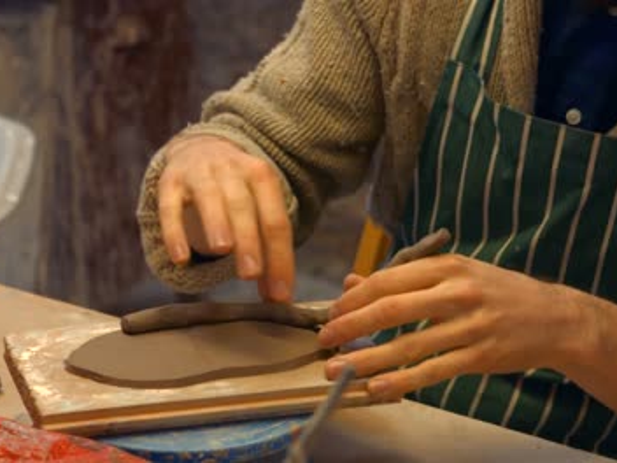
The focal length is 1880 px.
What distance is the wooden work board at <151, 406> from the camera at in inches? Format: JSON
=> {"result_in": 43.4}
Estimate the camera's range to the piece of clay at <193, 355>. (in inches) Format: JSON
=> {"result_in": 45.5}
